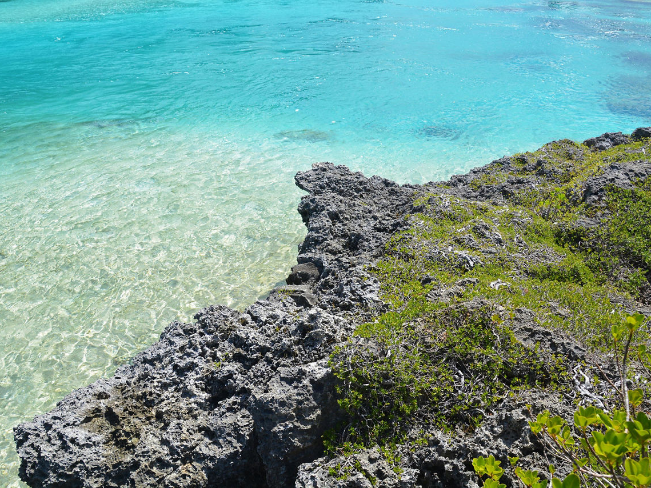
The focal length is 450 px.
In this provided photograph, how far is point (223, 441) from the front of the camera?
4.14 m

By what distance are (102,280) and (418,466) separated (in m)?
7.04

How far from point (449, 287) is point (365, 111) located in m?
13.5

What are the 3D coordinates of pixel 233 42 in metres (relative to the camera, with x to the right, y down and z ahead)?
(-5.35, -11.70, 26.26)

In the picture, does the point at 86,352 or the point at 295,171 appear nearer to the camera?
the point at 86,352

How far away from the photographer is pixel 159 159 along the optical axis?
13.3m

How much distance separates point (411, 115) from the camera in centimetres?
1693

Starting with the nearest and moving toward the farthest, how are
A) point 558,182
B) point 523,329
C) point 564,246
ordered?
point 523,329 < point 564,246 < point 558,182

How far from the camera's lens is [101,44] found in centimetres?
2595

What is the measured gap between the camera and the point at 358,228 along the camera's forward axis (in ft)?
21.9

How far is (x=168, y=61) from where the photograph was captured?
2285 centimetres

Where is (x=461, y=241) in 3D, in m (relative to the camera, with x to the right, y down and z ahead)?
(1.73, -0.03, 5.79)

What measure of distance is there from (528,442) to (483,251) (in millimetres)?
2558

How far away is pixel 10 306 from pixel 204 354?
5.21m

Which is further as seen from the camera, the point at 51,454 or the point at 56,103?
the point at 56,103

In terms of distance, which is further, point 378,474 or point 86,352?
point 86,352

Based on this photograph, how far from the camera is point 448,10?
35.6m

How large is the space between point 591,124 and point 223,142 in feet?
42.8

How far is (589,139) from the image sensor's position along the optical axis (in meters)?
9.10

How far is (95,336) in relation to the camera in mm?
7350

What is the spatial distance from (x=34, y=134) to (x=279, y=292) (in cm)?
1378

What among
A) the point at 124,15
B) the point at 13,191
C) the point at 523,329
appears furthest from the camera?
the point at 124,15

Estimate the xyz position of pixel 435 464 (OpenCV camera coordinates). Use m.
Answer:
(0.88, 1.77, 3.65)
